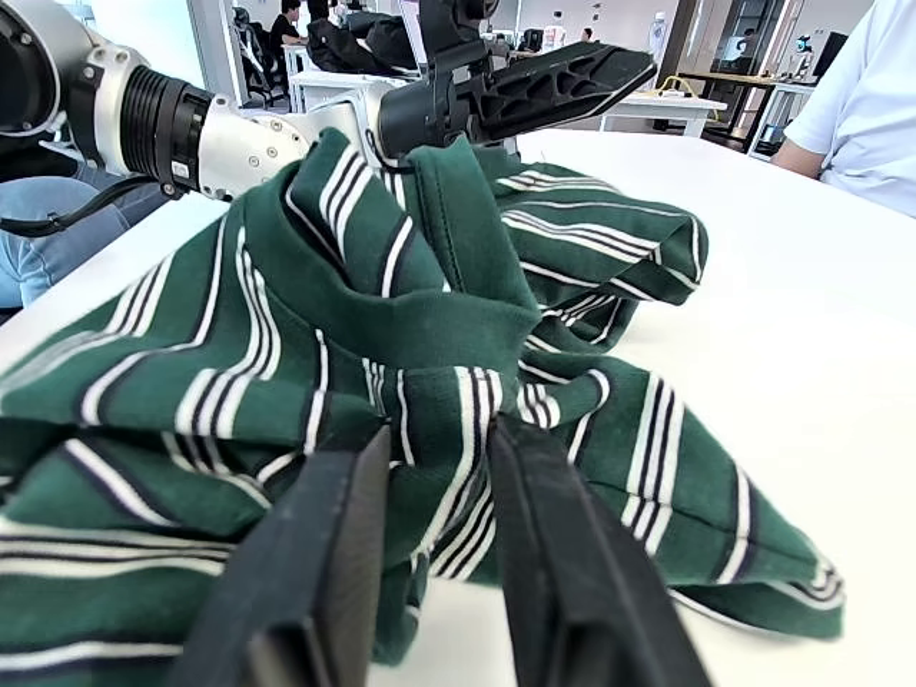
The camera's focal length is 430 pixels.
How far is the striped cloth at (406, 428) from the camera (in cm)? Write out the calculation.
Actual size: about 12.6 cm
Edge pixels: (389, 174), (419, 608)
Size in the image = sqrt((419 - 389)^2 + (608 - 174)^2) = 435 px
Depth = focal length * actual size / size in the image = 430 * 12.6 / 435 = 12.5 cm
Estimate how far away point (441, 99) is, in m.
0.22
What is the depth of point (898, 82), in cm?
68.3
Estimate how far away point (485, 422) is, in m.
0.10
